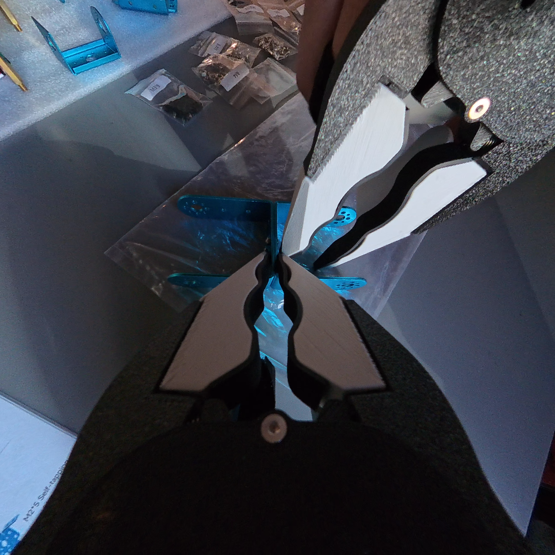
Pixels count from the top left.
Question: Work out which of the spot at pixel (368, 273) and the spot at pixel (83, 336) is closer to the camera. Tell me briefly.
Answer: The nearer one is the spot at pixel (83, 336).

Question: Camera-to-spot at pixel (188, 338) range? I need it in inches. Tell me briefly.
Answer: I'd estimate 3.1 inches.

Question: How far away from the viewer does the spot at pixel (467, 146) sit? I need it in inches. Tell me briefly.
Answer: It's roughly 4.1 inches from the lens.

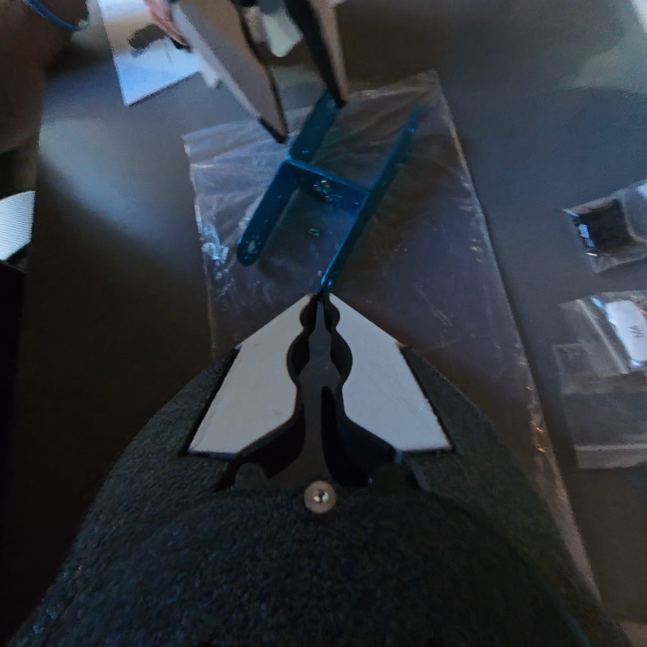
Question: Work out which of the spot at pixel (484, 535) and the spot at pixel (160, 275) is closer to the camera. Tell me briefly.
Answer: The nearer one is the spot at pixel (484, 535).

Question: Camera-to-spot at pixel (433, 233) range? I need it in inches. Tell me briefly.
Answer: I'd estimate 6.4 inches.

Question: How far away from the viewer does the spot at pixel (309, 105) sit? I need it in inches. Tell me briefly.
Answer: It's roughly 7.5 inches from the lens.

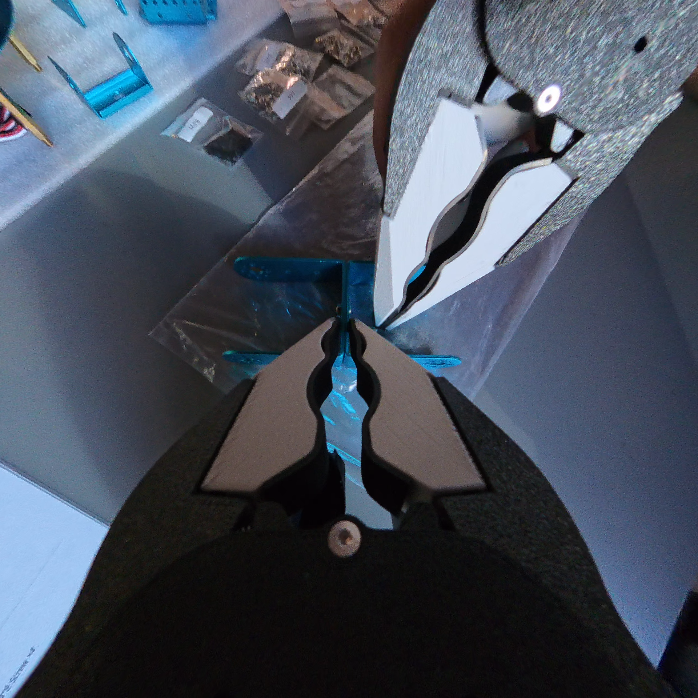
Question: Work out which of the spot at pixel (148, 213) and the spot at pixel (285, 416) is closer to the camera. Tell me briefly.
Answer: The nearer one is the spot at pixel (285, 416).

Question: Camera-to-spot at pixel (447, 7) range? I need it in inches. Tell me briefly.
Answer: I'd estimate 3.3 inches.

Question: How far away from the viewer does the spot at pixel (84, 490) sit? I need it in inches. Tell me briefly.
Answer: It's roughly 5.8 inches from the lens.

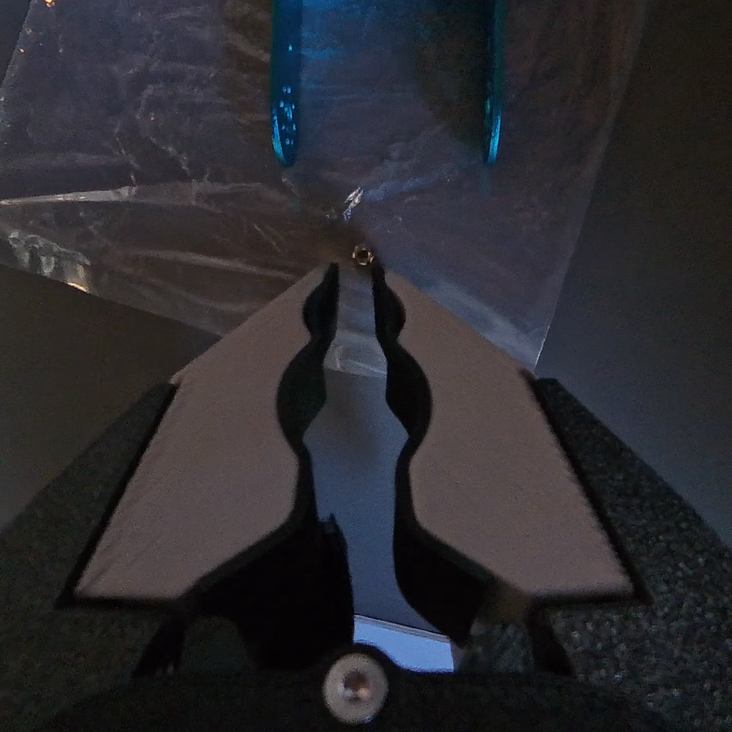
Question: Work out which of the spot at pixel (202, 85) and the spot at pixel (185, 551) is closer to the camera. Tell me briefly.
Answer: The nearer one is the spot at pixel (185, 551).

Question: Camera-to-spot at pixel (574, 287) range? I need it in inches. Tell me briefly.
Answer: I'd estimate 5.9 inches.

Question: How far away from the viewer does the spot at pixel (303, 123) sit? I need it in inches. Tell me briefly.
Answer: It's roughly 6.1 inches from the lens.

